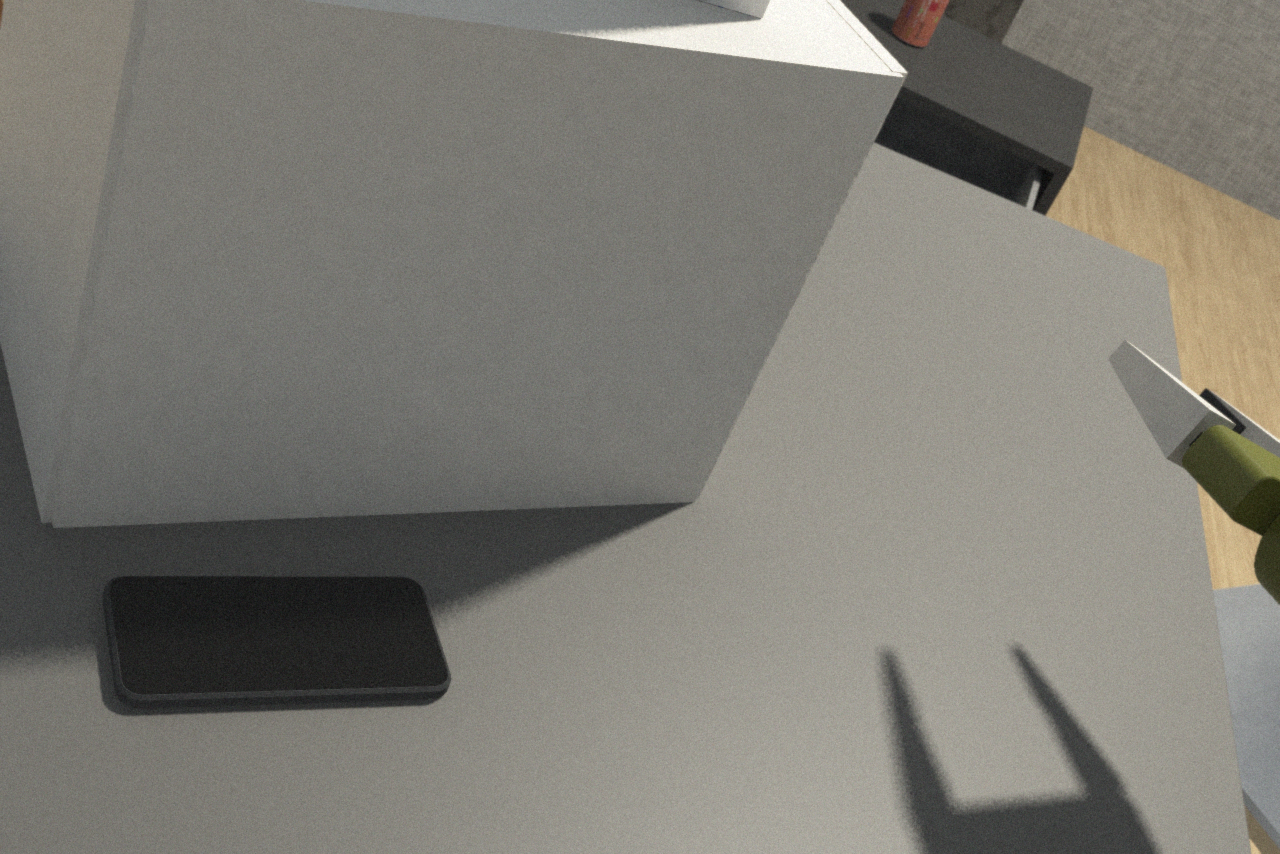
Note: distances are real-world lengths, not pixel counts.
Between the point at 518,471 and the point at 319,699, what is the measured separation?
0.175m

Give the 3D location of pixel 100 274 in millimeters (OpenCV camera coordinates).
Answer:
(-213, -60, 652)

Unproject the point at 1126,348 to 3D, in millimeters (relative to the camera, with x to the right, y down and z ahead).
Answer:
(249, -40, 844)

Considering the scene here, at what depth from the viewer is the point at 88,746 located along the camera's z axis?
651 millimetres

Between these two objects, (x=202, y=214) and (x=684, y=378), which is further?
(x=684, y=378)

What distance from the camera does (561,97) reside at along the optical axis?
26.90 inches

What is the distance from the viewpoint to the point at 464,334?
2.469ft

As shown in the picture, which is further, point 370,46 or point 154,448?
point 154,448

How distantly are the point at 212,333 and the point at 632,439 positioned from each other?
0.786ft

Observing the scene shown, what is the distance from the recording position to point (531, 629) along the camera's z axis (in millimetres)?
787

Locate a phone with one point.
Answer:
(271, 640)

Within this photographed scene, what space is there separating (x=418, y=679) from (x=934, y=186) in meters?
0.761

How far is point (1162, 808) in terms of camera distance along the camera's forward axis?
84.5 centimetres

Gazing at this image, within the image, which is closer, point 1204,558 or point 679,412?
point 679,412

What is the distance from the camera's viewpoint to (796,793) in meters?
0.764

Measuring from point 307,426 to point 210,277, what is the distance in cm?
10.2

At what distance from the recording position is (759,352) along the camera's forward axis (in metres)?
0.844

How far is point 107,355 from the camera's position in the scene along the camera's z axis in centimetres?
68.0
